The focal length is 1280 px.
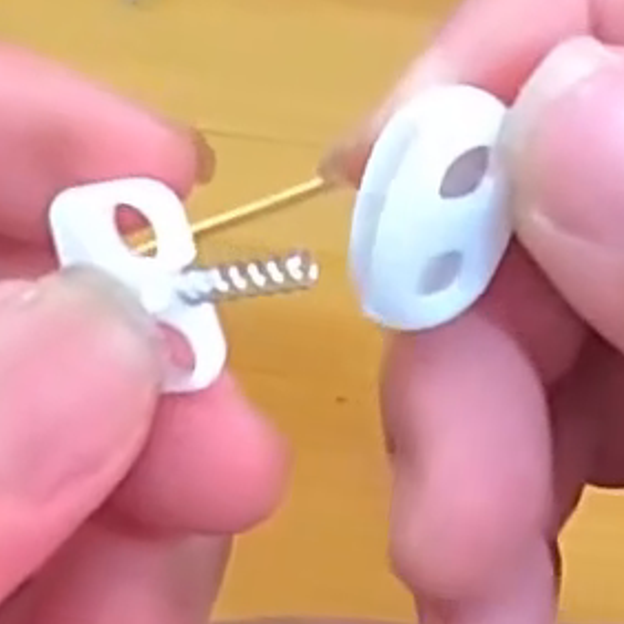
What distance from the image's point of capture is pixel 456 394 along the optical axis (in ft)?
0.377

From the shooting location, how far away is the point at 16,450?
0.325ft

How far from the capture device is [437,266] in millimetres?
110

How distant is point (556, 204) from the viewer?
0.346 feet

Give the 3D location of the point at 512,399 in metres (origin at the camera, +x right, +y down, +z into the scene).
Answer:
(0.018, 0.008, 0.116)

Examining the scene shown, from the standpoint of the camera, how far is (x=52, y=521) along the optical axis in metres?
0.103

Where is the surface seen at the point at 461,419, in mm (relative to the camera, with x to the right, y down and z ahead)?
(13, 10, 115)

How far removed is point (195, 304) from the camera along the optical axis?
0.103 m

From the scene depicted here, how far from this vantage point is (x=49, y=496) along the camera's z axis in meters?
0.102

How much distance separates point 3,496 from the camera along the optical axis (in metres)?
0.099

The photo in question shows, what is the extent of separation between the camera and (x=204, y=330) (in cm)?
10.4
